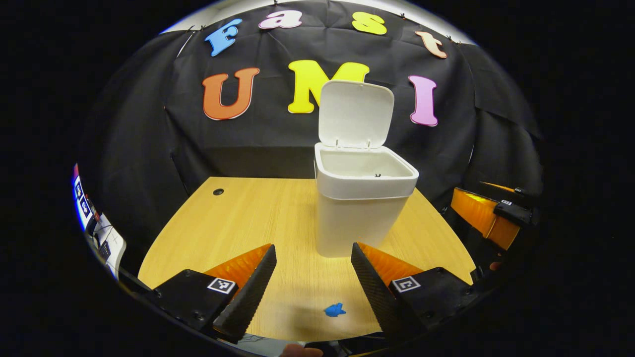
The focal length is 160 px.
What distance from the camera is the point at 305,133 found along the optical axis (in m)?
0.718

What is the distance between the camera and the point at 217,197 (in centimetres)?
53.9

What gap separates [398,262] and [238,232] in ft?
1.426

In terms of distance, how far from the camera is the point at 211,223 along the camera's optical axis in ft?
1.344

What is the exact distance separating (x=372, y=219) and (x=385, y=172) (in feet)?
0.535

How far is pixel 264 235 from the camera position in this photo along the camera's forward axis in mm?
405

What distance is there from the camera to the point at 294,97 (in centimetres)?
62.9

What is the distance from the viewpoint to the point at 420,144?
707mm

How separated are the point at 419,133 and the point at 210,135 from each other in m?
1.107

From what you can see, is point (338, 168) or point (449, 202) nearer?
point (338, 168)

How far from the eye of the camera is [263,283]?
0.094 m

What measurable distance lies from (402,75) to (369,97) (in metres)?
0.517

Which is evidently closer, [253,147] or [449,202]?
[253,147]

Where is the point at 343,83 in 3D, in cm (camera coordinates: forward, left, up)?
(31.5, -6.4, 27.0)

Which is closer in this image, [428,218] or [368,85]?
[368,85]

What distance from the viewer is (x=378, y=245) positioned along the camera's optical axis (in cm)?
34.6

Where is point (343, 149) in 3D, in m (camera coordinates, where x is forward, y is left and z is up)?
(0.423, -0.071, 0.095)

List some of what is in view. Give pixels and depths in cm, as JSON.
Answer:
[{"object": "table", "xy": [208, 223], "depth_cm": 40.7}, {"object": "bin", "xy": [364, 198], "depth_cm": 24.3}]
